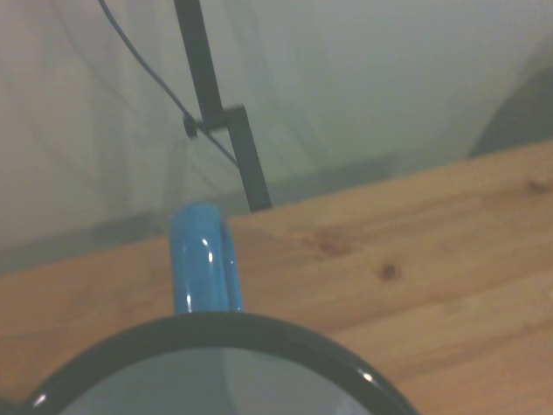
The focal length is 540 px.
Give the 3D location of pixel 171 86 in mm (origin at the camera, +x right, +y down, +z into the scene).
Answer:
(-147, -170, 756)

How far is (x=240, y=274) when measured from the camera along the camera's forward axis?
54.3 centimetres

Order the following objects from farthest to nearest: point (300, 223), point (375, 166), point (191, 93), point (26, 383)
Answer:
point (375, 166), point (191, 93), point (300, 223), point (26, 383)

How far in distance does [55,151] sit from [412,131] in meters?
0.59

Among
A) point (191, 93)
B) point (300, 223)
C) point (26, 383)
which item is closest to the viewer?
point (26, 383)

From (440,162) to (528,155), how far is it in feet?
1.41

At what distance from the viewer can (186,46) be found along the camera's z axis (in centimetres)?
57.4

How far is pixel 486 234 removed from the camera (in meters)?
0.56

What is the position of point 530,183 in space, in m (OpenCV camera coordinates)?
(0.279, -0.026, 0.597)

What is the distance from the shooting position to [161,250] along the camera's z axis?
57.8 centimetres

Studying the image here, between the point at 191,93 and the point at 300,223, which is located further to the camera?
the point at 191,93

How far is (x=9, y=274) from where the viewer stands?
0.56 m

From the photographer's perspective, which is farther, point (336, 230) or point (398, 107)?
point (398, 107)

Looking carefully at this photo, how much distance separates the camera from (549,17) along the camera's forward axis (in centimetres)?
85.8

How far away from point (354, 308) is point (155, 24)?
0.44 m

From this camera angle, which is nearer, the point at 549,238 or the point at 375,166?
the point at 549,238

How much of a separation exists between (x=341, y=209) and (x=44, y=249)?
1.879 ft

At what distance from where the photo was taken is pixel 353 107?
0.88m

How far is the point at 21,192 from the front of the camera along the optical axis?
82.1cm

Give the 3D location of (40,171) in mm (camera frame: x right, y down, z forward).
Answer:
(-349, -53, 801)

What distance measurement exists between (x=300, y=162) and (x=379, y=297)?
0.47 meters

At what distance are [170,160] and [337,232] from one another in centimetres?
37.6

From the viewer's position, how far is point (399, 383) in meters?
0.45
